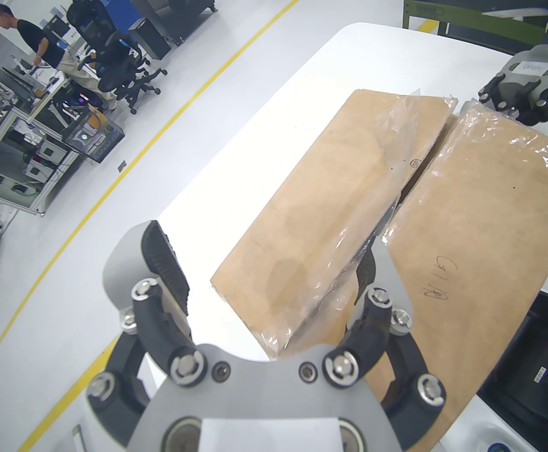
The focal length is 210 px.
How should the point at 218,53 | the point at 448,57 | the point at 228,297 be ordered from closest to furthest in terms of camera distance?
the point at 228,297
the point at 448,57
the point at 218,53

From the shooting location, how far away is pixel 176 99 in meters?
2.164

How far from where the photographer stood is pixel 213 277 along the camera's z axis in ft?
0.815

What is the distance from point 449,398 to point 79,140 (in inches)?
127.24

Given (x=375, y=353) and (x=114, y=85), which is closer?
(x=375, y=353)

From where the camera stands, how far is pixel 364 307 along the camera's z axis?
8.2cm

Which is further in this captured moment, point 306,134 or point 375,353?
point 306,134

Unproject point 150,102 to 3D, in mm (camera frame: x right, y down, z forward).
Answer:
(-1411, -1530, 2410)

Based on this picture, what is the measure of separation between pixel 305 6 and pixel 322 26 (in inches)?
21.31

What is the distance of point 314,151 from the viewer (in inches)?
9.83

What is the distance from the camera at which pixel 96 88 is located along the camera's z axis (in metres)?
2.548

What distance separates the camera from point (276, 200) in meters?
0.248

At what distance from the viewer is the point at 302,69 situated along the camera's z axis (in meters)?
0.556

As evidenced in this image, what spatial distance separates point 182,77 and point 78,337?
278.0 cm

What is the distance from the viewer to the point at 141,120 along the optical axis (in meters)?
2.331

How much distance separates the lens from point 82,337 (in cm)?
145.6

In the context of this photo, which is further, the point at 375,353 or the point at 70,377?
the point at 70,377

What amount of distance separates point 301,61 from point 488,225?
1.927 meters

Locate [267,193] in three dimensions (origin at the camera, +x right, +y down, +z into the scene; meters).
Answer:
(0.004, -0.077, 0.461)

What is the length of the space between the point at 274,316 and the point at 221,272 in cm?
8.3

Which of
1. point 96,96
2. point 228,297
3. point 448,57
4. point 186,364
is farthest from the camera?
point 96,96

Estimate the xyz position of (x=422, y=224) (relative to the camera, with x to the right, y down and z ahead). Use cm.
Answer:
(13.6, -0.3, 17.3)

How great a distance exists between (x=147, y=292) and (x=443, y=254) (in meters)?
0.208
